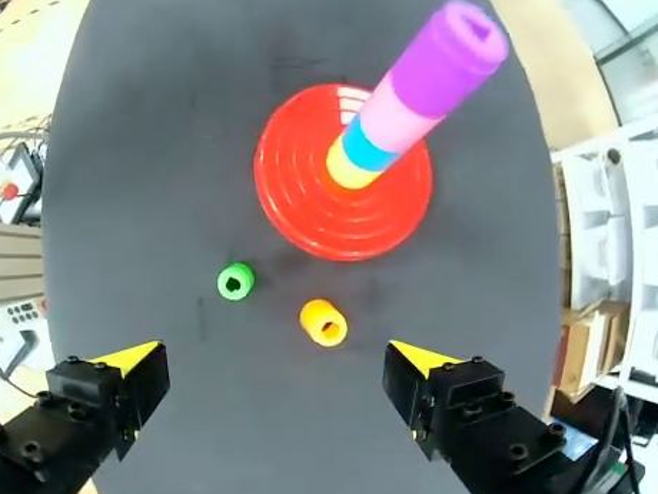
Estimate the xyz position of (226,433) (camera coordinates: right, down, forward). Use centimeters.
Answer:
(-9.9, 19.5, 25.9)

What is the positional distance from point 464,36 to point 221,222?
0.789 ft

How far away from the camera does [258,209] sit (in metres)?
0.270

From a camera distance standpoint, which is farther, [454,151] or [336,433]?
[454,151]

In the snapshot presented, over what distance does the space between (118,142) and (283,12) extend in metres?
0.245

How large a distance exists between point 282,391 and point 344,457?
0.117 m

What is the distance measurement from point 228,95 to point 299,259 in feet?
0.593

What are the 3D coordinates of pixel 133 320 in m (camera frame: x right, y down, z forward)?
(-0.187, 0.073, 0.244)

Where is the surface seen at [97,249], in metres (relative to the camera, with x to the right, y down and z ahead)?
(-0.227, 0.004, 0.237)

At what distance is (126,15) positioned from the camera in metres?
0.237

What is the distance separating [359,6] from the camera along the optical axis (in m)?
0.299

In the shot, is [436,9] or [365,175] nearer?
[365,175]

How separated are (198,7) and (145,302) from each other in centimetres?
35.1

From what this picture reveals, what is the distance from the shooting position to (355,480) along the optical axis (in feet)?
0.937

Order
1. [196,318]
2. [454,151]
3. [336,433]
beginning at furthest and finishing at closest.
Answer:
[454,151] → [336,433] → [196,318]

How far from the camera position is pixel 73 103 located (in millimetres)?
226

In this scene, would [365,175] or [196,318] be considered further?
[196,318]

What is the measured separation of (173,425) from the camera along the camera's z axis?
0.814 ft

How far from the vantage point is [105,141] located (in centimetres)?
23.8

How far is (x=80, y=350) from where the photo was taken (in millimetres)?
229

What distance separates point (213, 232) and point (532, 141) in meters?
0.433

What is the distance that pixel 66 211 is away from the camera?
22.8cm

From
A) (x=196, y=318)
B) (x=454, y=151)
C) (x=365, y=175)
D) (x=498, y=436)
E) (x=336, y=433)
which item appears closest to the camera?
(x=498, y=436)
